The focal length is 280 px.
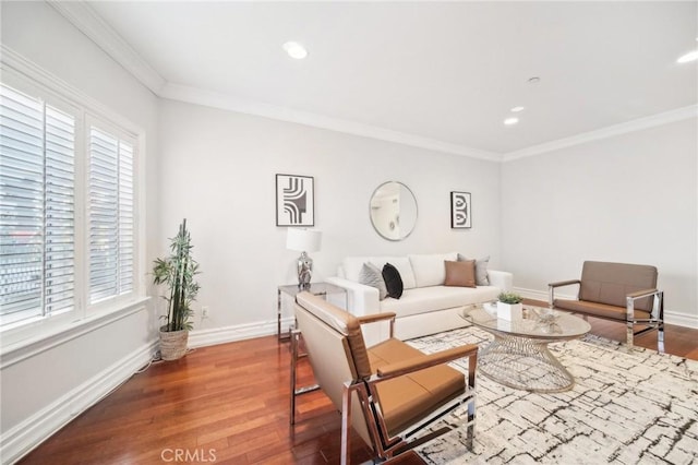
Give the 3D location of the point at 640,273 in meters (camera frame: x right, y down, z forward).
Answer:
(3.29, 0.46, 3.15)

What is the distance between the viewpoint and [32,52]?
1.59 metres

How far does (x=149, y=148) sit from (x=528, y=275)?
19.4 feet

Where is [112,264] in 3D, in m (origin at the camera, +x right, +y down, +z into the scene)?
(-1.90, 0.26, 2.25)

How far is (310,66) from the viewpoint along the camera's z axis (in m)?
2.54

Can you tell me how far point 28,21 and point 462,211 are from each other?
5218mm

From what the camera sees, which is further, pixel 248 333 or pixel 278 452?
pixel 248 333

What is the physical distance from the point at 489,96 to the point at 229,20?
8.80 feet

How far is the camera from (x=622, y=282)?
3.24m

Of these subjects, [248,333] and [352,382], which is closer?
[352,382]

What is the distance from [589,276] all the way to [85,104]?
5.30 m

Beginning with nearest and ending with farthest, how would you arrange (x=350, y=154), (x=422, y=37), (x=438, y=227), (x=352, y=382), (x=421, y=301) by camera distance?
1. (x=352, y=382)
2. (x=422, y=37)
3. (x=421, y=301)
4. (x=350, y=154)
5. (x=438, y=227)

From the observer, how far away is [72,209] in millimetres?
1859

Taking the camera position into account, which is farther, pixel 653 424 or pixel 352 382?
pixel 653 424

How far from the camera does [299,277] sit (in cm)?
320

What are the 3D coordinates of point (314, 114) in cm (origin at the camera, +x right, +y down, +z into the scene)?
(-44, -152, 359)

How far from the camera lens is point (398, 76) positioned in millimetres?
2742

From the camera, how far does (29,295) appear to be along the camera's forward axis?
1.59m

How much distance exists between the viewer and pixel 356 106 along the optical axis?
3.39m

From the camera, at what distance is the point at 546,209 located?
15.8ft

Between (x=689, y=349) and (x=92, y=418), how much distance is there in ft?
17.0

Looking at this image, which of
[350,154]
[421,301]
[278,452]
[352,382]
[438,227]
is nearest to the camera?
[352,382]

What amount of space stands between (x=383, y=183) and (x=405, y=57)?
1.97 m
